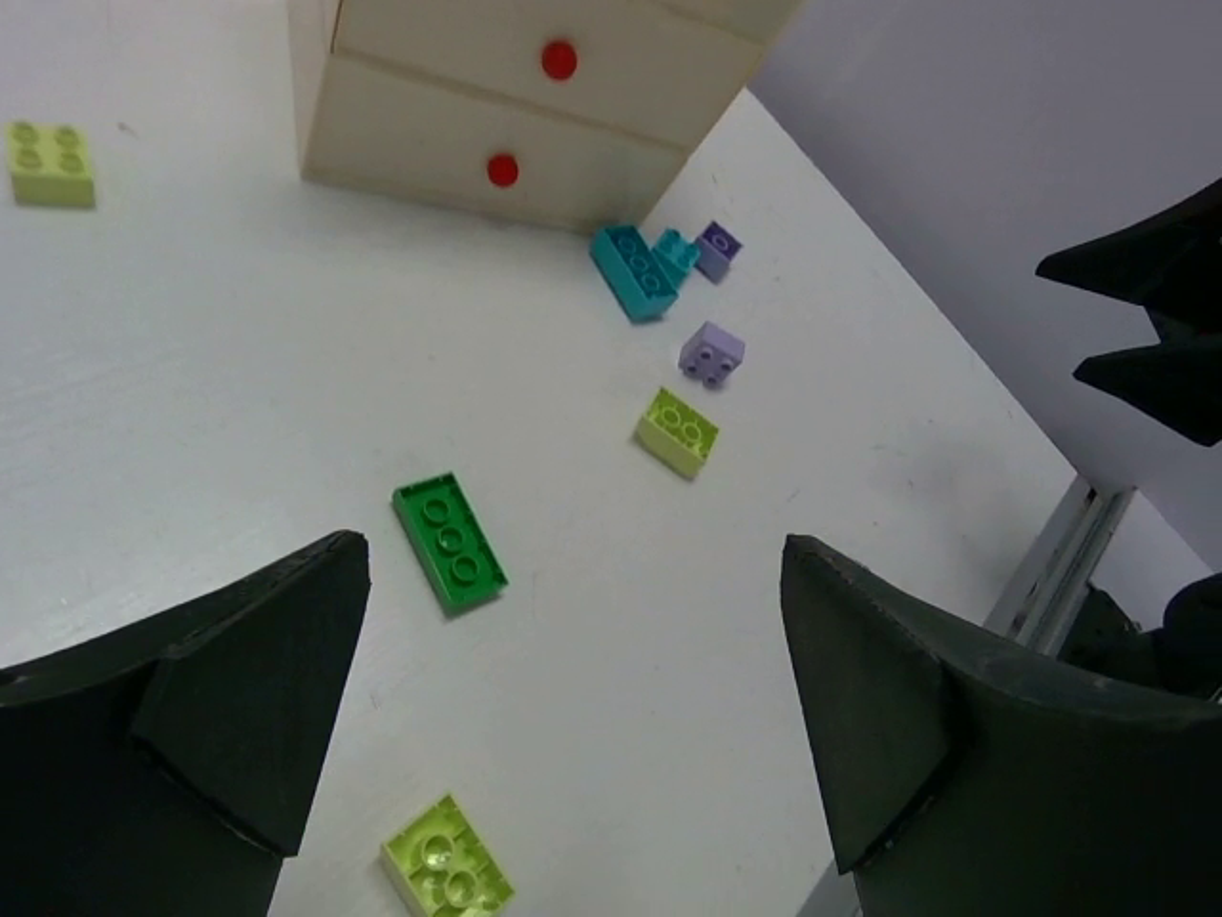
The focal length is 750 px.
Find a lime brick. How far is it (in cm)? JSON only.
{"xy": [48, 157], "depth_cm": 34.6}
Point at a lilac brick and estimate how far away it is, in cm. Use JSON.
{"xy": [715, 352], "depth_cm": 49.1}
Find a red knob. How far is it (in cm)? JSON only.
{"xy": [558, 56], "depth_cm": 39.4}
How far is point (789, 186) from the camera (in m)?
0.705
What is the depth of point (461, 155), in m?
0.448
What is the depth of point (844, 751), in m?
0.110
